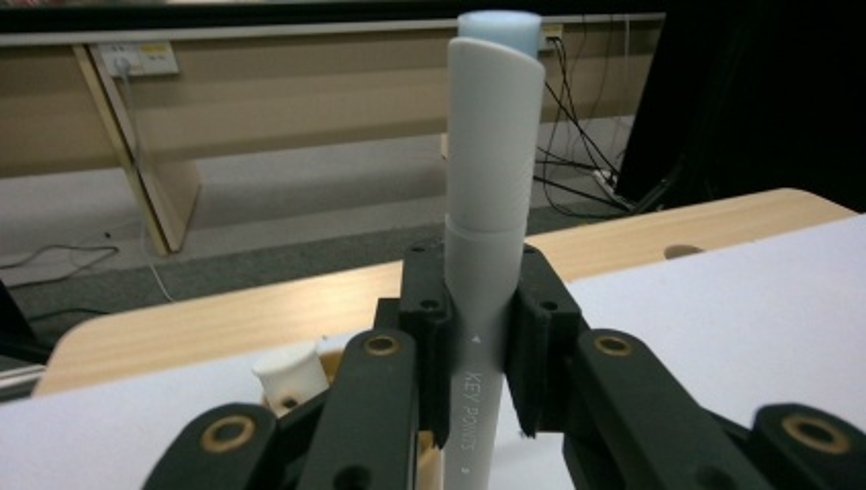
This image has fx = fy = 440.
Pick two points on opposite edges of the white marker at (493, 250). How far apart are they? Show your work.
True size ≈ 1.4 cm
Opposite edges: (445, 249), (521, 251)
Size in the image = √((521 − 445)² + (251 − 249)²) = 76 px
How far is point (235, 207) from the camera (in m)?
1.805
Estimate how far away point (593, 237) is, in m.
0.462
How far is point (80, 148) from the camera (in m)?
1.286
